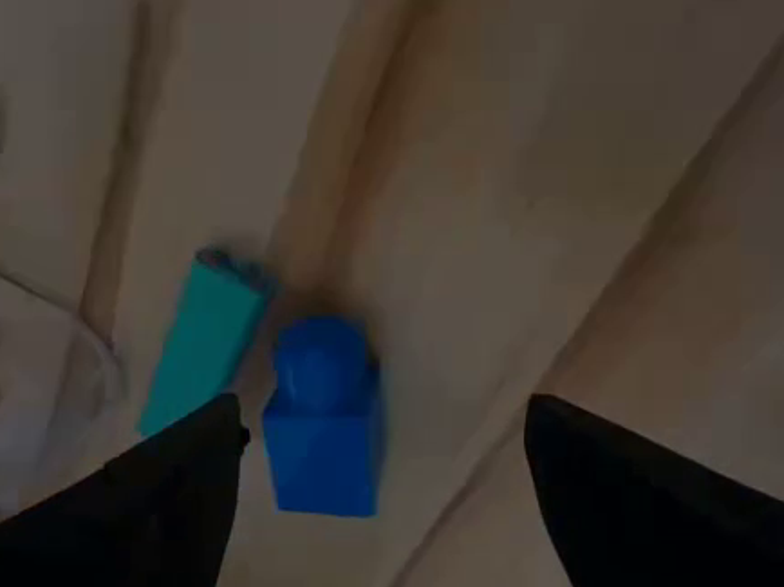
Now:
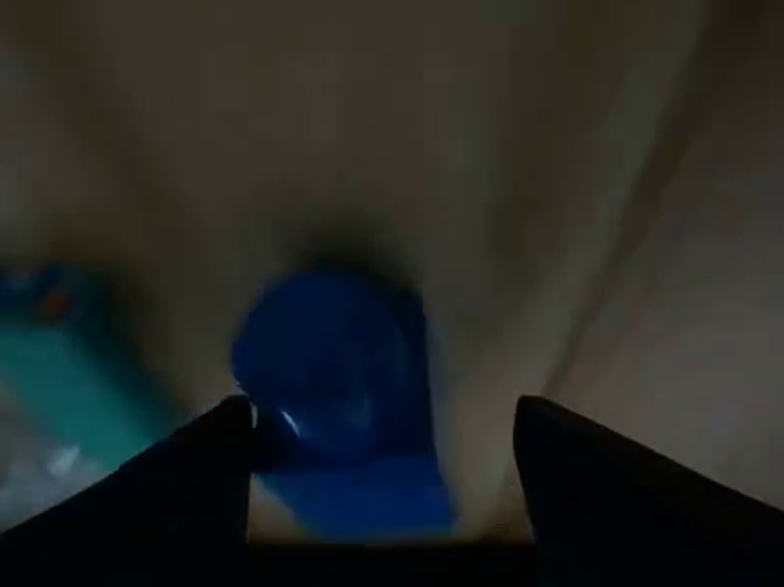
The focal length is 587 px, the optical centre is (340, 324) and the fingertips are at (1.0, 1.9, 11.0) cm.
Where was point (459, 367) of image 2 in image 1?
[393, 451]
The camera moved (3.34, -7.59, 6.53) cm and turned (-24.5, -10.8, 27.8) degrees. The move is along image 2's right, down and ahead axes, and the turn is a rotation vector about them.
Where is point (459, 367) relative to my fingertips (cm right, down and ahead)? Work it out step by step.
Same point in image 1: (393, 451)
Lens distortion: small
Without the rotation = (393, 451) rotated by (24.5, 10.8, -27.8) degrees = (501, 135)
Disparity in y = 135 - 367 = -232 px
Pixels from centre = 135 - 324 = -189 px
Depth = (focal length * move down - pixels from centre * move ahead) / disparity = (587 * (-7.59) - (-189) * 6.53) / (-232) = (-4455.33 - (-1234.17)) / (-232) = -3221.16 / (-232) = 13.9 cm
Right of the camera = (x - centre x) * depth / focal length = (459 - 340) * 13.9 / 587 = 2.8 cm
Down from the camera = (y - centre y) * depth / focal length = (367 - 324) * 13.9 / 587 = 1.0 cm
Offset = (right, down, depth) - fingertips = (2.8, 1.0, 13.9) - (1.0, 1.9, 11.0) = (1.8, -0.9, 2.9) cm
Between the fingers? no
